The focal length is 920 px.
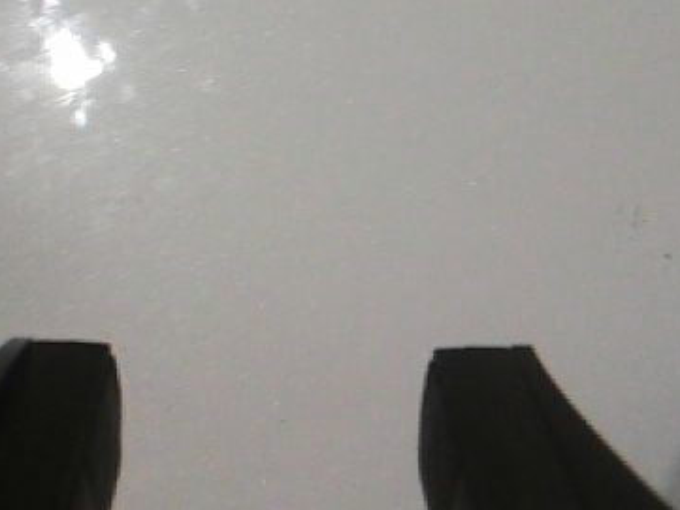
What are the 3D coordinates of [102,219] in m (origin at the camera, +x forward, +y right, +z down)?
(0.335, -0.087, -0.013)

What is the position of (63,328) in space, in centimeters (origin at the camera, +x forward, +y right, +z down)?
(32.5, -9.8, 2.6)

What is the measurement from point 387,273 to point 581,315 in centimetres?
7.2

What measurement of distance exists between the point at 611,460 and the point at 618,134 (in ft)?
0.95

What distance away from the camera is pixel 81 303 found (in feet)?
1.07

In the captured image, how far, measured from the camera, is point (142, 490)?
316 millimetres

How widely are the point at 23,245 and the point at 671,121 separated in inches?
9.92

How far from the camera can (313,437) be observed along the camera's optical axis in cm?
32.6

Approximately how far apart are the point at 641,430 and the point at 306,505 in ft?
0.40

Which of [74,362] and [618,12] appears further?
[618,12]

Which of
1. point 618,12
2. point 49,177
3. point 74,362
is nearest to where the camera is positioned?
point 74,362

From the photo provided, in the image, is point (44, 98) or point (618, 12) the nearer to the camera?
point (44, 98)

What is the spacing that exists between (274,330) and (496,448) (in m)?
0.24

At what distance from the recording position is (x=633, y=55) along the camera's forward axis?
1.228 feet

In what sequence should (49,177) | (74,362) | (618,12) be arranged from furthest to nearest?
(618,12)
(49,177)
(74,362)

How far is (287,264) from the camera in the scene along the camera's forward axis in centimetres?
33.9

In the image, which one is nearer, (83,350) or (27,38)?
(83,350)

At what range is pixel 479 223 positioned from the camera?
0.35 metres

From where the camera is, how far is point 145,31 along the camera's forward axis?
0.35m

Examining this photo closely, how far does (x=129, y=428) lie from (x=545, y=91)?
20.3 cm

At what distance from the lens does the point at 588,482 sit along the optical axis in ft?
0.30

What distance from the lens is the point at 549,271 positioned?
350 mm

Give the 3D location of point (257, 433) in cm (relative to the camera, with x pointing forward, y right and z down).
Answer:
(32.4, -2.9, 6.2)
